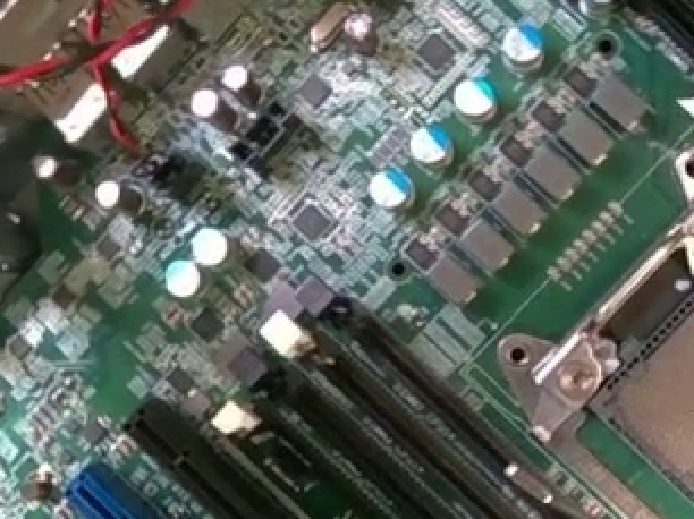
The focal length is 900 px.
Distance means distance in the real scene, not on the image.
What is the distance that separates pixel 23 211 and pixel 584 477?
14.2 cm

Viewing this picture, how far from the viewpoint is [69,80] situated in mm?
200

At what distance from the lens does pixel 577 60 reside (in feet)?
0.646

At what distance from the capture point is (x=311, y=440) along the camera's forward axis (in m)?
0.200

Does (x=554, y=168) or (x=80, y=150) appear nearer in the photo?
(x=554, y=168)

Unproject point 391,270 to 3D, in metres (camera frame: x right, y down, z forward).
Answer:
(0.010, 0.003, 0.202)

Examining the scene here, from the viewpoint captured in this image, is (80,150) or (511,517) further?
(80,150)

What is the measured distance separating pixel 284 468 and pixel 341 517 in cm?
1.7

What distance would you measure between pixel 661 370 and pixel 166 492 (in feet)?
0.382

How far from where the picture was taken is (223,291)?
0.684 ft

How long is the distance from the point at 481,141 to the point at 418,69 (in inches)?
0.85

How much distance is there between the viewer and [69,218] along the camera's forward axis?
21.5cm

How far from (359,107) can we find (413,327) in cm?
5.1

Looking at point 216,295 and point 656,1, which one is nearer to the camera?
point 656,1

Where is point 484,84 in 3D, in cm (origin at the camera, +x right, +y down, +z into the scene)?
(2.9, -3.7, 19.1)

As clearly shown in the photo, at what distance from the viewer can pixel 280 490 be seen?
0.664ft

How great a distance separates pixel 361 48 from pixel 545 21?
0.041 meters

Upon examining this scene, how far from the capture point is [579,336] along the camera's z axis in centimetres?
18.9

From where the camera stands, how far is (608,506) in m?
0.191

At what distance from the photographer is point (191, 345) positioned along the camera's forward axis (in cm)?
20.9

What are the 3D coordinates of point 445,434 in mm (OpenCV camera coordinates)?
(22, 39, 195)
